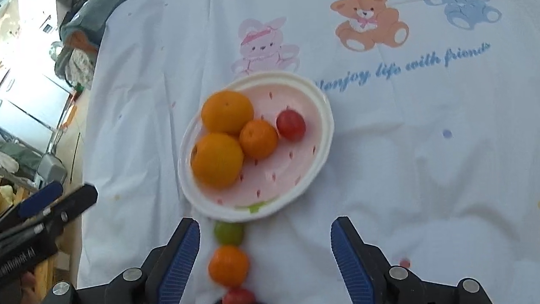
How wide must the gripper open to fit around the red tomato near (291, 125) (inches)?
1.4 inches
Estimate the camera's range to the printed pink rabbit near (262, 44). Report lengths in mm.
392 millimetres
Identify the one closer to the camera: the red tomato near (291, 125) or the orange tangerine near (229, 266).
The orange tangerine
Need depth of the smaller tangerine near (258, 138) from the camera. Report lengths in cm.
29.0 centimetres
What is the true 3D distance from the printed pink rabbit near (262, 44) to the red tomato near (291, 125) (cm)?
17.8 centimetres
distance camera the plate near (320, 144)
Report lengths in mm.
266 millimetres
